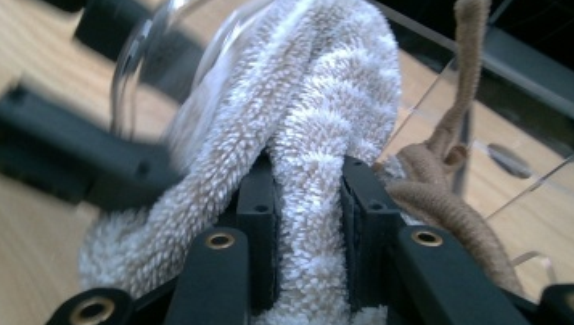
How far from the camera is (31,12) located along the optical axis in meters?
0.278

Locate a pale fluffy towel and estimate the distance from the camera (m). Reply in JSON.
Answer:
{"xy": [320, 95], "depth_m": 0.087}

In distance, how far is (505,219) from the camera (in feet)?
1.001

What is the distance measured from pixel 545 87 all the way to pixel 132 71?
2.059 meters

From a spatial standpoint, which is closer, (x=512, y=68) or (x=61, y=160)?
(x=61, y=160)

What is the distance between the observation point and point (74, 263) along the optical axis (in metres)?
0.168

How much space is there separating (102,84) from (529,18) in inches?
76.39

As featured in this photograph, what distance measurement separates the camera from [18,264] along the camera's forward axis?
159mm

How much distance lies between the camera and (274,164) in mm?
85

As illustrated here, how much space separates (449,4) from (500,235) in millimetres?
1636

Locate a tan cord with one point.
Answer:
(468,69)

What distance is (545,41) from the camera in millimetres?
1662

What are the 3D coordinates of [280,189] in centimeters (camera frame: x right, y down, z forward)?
(-0.2, 0.6, 8.3)

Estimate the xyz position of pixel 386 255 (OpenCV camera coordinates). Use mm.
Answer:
(20, 19, 73)

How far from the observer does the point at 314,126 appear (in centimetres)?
8.5

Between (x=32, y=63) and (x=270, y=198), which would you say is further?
(x=32, y=63)

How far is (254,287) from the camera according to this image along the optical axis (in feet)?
0.237

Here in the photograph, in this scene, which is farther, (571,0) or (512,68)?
(512,68)
